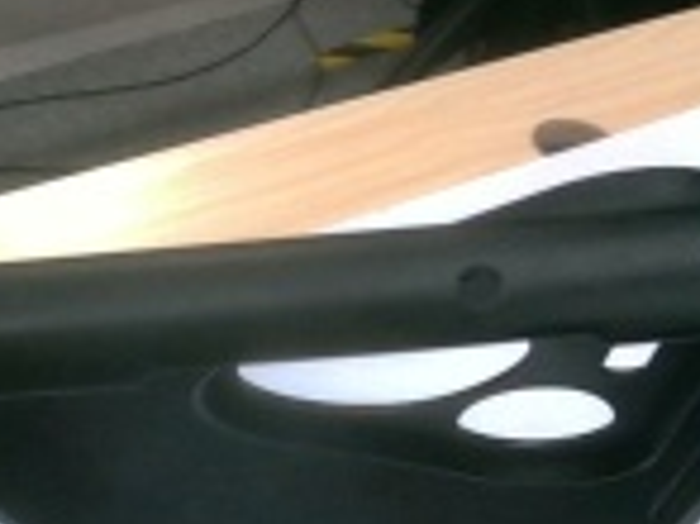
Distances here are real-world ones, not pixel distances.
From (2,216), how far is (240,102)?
135.0 centimetres

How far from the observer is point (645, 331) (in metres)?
0.077

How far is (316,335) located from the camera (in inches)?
3.00

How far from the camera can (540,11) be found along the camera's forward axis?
169.5 cm

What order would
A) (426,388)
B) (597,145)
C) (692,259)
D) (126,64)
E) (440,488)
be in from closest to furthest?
(692,259)
(440,488)
(426,388)
(597,145)
(126,64)

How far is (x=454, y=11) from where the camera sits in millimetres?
1666

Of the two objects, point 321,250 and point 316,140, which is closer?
point 321,250

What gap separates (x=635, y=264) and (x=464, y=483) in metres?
0.030

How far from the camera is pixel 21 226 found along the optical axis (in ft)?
1.515

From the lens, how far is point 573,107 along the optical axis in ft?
1.987

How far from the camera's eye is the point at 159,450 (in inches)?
3.62

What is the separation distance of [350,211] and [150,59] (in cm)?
141.6

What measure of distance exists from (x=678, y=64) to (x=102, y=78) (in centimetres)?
129.6

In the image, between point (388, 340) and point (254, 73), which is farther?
point (254, 73)

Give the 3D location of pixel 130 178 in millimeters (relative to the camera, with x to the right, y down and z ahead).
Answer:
(-108, -41, 498)

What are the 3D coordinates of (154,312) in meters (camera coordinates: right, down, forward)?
(-0.015, 0.004, 0.076)

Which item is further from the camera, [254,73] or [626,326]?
[254,73]

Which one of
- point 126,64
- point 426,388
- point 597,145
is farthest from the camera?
point 126,64

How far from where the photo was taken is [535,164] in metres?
0.522

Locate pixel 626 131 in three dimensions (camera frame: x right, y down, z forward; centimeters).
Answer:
(15.2, -7.3, 59.6)

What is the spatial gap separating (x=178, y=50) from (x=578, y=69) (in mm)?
1342

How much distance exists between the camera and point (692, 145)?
1.828 feet

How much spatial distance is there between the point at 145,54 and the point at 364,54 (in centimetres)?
41.1
